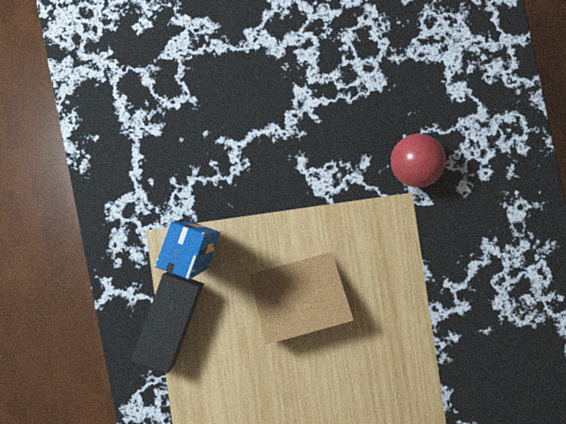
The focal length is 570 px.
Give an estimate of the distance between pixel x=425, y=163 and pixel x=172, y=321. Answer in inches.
Approx. 12.1 inches.
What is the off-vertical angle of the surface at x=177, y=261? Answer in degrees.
Approx. 90 deg.
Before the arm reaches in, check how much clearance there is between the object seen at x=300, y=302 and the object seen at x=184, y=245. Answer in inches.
Approx. 1.8 inches.
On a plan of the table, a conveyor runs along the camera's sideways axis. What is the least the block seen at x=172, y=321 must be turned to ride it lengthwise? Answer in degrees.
Approx. 70 deg.
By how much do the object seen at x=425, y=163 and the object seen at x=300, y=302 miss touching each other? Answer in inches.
Approx. 4.2 inches.
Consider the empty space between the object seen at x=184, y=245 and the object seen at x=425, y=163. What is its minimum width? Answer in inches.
Approx. 7.7 inches.
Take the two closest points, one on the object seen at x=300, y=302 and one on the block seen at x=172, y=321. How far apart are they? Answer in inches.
Approx. 2.0 inches.
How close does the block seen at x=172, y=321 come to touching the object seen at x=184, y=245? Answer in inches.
Approx. 0.6 inches.
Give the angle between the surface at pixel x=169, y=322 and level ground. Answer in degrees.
Approx. 0 deg.
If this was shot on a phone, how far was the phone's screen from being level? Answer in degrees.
Approx. 1 deg.
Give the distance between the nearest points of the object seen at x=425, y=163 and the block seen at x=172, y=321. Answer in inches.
Approx. 9.3 inches.
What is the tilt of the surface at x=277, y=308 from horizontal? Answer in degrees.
Approx. 30 deg.
